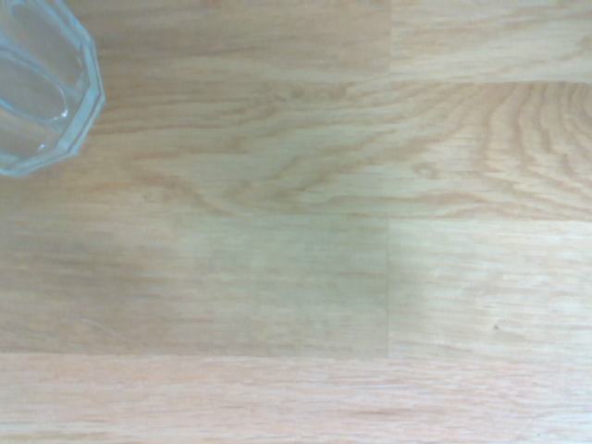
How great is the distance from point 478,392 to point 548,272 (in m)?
0.050

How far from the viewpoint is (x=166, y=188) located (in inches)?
8.16

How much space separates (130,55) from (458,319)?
15.4 cm

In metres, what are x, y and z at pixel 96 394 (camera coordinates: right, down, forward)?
(-0.073, 0.064, 0.205)

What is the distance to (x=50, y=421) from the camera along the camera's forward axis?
20.5cm

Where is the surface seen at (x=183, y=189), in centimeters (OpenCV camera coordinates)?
(-4.2, -1.0, 20.7)

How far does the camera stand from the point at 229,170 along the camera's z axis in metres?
0.207

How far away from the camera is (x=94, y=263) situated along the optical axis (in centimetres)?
20.7

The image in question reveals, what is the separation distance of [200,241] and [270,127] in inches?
1.96

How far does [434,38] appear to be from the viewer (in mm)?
208

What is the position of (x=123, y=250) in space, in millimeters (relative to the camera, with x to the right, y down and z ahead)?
(-64, 12, 207)

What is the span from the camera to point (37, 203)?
0.208 m

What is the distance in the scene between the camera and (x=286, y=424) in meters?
0.204

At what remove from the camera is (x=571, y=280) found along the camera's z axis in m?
0.204

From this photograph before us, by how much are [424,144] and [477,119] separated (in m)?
0.021

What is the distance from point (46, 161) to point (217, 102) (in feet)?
0.210

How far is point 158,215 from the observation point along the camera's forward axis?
0.207 meters

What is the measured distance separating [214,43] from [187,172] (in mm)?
49
